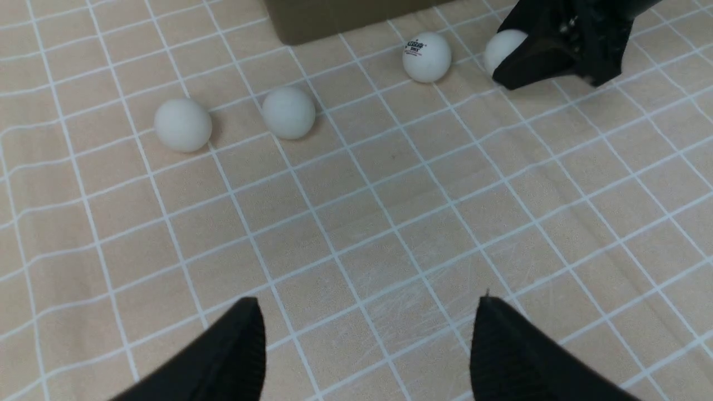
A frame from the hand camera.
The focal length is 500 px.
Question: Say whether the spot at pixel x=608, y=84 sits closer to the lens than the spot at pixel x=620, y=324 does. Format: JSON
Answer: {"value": false}

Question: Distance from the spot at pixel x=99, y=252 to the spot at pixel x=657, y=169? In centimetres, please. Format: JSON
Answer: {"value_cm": 41.4}

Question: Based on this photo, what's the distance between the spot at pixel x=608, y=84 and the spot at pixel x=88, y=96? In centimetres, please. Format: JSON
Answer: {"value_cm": 42.9}

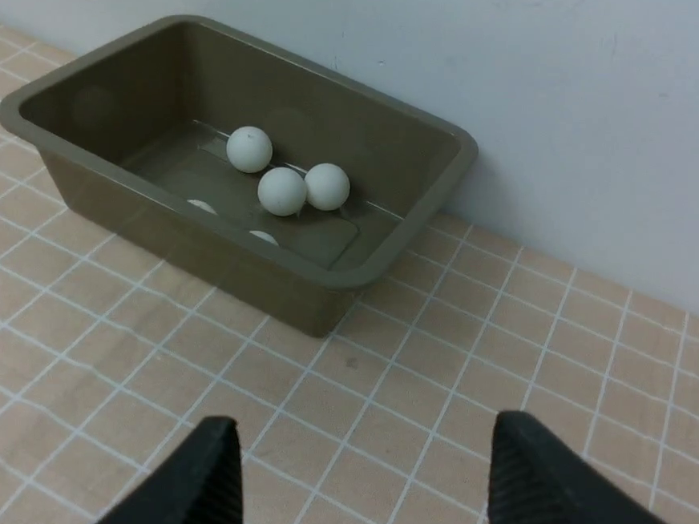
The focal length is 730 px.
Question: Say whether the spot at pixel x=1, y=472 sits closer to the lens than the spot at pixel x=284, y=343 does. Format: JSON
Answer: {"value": true}

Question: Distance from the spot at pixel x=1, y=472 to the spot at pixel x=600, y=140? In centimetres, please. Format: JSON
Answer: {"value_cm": 47.6}

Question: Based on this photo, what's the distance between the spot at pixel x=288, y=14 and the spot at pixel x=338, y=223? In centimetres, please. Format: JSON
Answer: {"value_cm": 18.2}

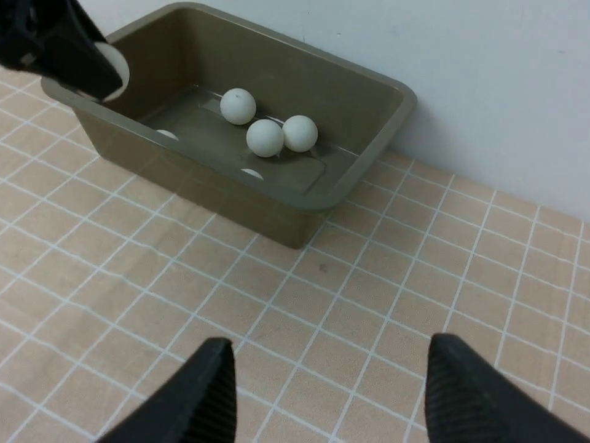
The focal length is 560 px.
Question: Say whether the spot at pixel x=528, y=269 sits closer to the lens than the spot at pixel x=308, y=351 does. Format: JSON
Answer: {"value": false}

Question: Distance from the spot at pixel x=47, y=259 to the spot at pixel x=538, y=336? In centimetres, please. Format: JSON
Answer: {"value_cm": 43.8}

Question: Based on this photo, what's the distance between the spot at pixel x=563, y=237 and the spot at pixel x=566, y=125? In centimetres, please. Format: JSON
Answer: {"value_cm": 11.9}

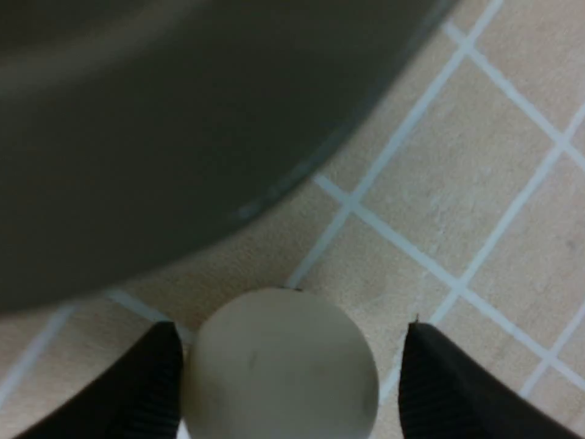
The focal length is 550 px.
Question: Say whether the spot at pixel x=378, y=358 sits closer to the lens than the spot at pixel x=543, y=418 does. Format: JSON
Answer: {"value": false}

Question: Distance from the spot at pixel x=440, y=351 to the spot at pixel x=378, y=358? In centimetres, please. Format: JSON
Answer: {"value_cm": 3.8}

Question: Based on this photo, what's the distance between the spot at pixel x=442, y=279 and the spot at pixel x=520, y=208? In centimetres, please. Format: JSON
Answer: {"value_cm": 2.8}

